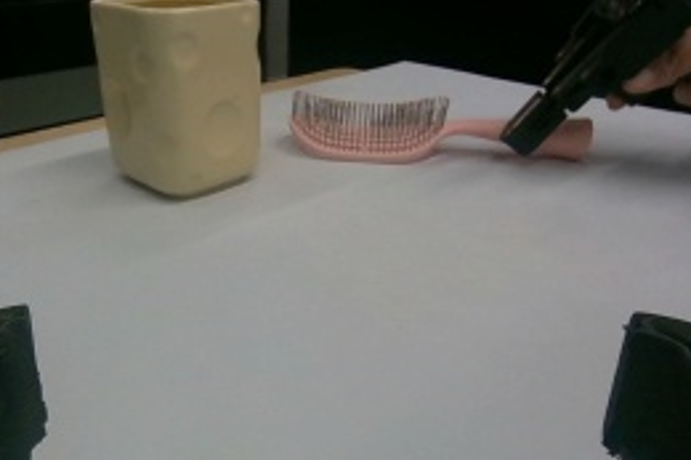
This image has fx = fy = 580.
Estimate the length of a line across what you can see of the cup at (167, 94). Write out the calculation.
Physical span ≈ 9.8 cm
Edges: (102, 94), (259, 94)
Span in the image = 259 - 102 = 157 px
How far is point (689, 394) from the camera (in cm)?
7.4
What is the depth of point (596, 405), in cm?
21.6
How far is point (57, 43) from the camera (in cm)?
168.1
